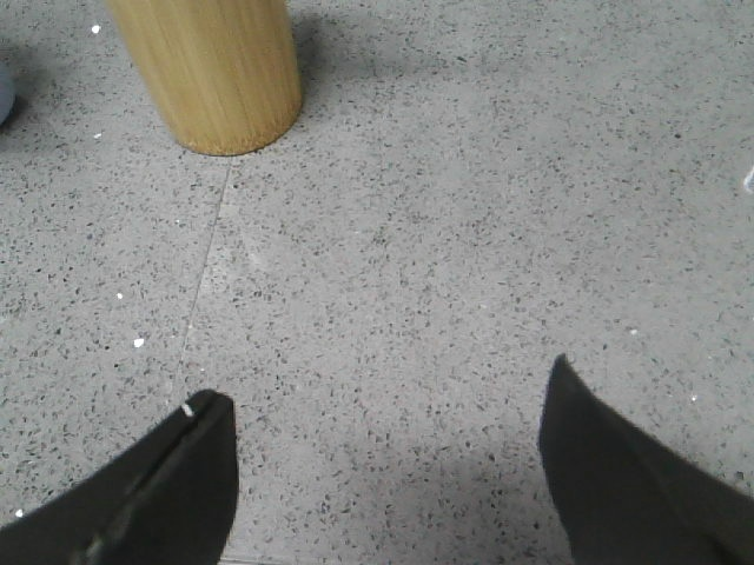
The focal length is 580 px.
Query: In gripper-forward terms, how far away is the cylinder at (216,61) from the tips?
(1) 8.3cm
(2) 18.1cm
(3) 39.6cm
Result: 2
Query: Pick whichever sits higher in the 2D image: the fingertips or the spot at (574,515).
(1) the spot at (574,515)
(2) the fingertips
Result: 2
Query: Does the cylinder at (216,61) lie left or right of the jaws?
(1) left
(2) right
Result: 1
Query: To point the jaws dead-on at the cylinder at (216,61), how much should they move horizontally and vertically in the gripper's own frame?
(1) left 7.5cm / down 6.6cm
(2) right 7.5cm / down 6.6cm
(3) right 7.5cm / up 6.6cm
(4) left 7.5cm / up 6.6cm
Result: 4
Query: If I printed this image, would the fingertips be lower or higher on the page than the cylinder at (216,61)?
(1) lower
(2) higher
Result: 1
